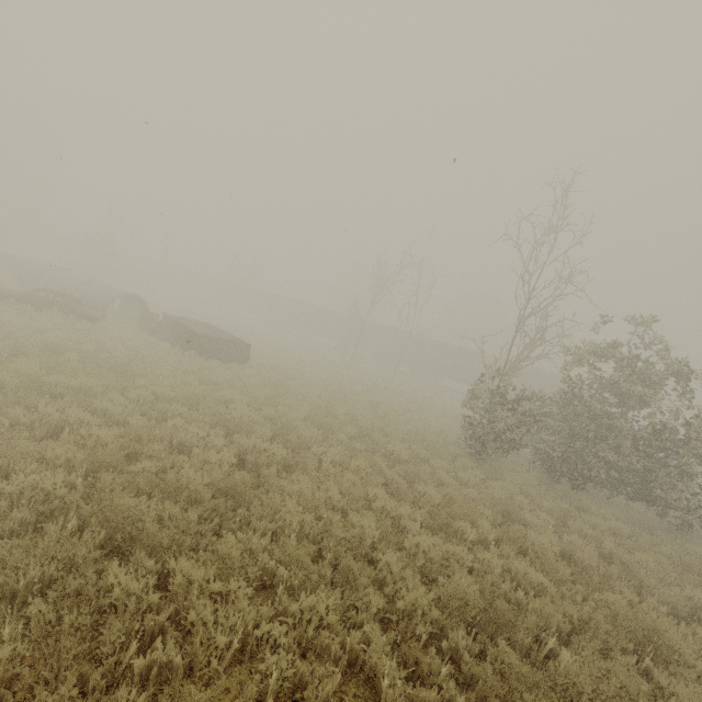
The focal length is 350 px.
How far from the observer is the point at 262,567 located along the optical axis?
16.2ft

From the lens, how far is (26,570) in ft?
12.1

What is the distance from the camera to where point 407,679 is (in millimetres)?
4055

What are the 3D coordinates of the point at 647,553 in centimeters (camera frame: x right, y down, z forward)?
(765, 522, 905)

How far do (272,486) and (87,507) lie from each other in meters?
3.03

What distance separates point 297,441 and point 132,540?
217 inches

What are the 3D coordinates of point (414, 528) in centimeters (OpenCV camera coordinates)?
(128, 360, 712)

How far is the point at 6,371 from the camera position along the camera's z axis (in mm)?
7754

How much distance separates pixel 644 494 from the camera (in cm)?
1215

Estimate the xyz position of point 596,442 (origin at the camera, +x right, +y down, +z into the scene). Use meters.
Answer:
(9.04, 3.38, 12.95)

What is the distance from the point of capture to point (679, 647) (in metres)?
5.81

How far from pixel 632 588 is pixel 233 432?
31.8 ft

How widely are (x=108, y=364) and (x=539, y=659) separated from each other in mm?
12485

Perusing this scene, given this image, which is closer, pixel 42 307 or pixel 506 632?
pixel 506 632

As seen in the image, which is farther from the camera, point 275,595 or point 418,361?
point 418,361

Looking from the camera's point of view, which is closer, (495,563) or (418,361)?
(495,563)

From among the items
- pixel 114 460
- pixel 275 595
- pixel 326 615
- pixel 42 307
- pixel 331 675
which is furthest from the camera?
pixel 42 307

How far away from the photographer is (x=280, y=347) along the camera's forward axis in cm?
3053

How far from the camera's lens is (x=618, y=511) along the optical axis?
11.7 m

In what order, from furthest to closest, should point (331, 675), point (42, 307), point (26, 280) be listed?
point (26, 280)
point (42, 307)
point (331, 675)

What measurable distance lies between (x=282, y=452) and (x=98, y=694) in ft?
17.6

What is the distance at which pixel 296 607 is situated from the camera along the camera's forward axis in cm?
413
